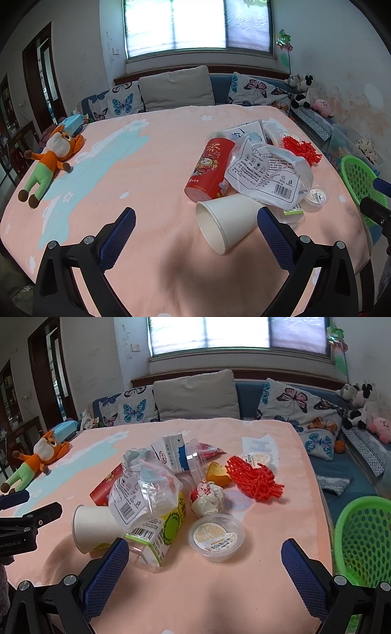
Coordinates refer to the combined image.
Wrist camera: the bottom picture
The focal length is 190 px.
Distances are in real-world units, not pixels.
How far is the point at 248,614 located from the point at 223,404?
47.08 inches

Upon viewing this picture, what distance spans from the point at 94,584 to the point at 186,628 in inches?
5.83

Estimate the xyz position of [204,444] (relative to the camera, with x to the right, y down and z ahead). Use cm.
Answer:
(2.2, -7.7, 45.7)

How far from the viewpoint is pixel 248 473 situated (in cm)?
30.4

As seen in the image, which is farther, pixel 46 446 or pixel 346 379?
pixel 346 379

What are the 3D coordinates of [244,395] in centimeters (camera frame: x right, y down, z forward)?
(33.3, -55.5, 118.4)

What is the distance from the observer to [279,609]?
6.07 inches

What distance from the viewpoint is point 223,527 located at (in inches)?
9.57

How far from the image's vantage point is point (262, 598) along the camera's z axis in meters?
0.169

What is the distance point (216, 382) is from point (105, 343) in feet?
3.939

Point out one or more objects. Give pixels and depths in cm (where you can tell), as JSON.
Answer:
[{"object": "clear yellow-green labelled box", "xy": [157, 534]}, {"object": "green perforated plastic basket", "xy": [383, 558]}, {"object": "peach flowered blanket", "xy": [233, 610], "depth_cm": 16.4}, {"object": "round clear lidded plastic tub", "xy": [215, 536]}]

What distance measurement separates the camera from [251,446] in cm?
45.9

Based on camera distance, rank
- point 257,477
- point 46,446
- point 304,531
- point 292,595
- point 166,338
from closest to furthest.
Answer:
point 292,595
point 304,531
point 257,477
point 46,446
point 166,338

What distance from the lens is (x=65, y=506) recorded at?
347 mm

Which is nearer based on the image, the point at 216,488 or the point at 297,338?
the point at 216,488

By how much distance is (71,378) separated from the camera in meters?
1.576

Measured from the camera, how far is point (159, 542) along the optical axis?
8.32 inches

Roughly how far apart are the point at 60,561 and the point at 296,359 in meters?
2.189
